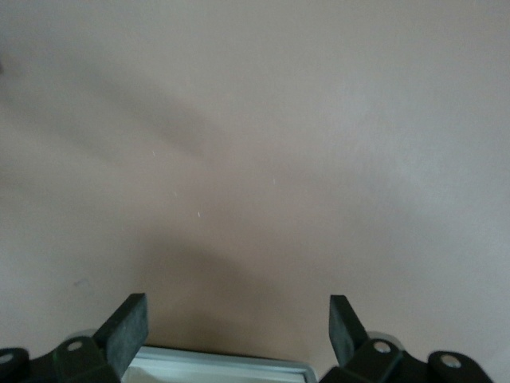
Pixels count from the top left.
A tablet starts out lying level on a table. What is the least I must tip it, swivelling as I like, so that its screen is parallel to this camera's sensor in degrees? 22°
